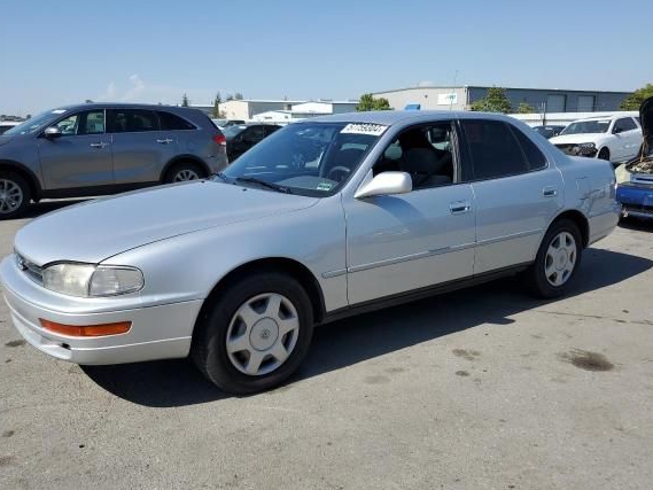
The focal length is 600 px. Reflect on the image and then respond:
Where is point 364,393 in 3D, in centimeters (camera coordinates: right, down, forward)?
(22, 85, 343)

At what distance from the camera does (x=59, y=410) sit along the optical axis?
10.5 feet

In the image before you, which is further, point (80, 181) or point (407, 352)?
point (80, 181)

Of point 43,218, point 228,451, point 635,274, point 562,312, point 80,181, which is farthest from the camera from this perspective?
point 80,181

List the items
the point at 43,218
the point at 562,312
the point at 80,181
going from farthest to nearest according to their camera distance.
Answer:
1. the point at 80,181
2. the point at 562,312
3. the point at 43,218

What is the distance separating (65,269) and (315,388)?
5.01ft

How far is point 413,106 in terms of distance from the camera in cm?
540

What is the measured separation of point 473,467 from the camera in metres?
2.71

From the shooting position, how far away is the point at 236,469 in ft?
8.84

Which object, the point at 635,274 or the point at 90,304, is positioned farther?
the point at 635,274

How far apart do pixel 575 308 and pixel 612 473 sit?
8.18ft

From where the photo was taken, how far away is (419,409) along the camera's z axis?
3251 mm

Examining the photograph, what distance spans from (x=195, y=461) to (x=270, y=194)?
1696 mm

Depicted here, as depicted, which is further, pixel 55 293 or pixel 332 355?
pixel 332 355

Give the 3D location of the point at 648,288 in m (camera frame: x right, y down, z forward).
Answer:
(3.00, 0.41, 5.59)

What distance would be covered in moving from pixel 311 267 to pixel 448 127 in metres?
1.72

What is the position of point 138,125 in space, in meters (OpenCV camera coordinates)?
(-2.99, -1.89, 9.45)

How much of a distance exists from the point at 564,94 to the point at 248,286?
3255 inches

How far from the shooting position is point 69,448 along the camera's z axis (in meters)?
2.86

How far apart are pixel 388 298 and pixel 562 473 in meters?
1.58

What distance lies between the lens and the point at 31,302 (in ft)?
10.2

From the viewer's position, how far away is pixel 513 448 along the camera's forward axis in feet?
9.43

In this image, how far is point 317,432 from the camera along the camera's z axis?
302cm
